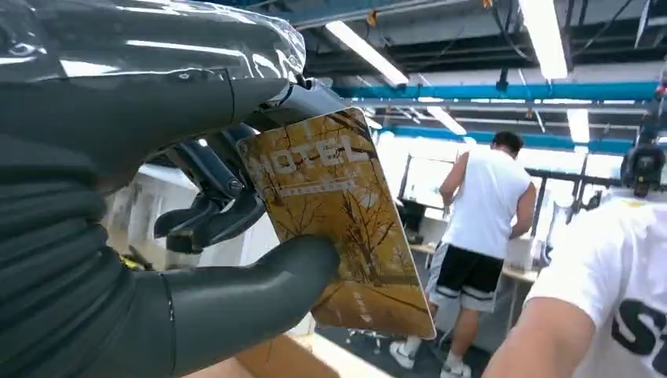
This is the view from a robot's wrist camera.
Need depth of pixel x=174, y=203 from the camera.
about 1015 millimeters

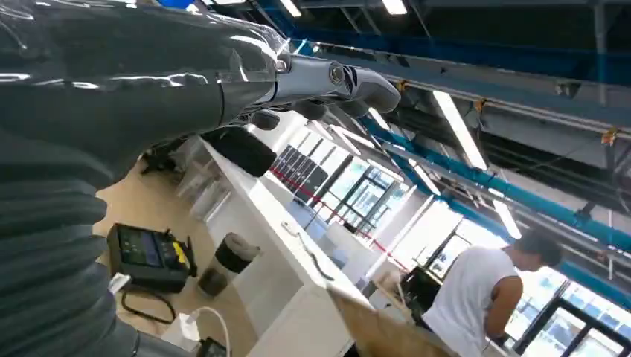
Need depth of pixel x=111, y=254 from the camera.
about 616 millimeters

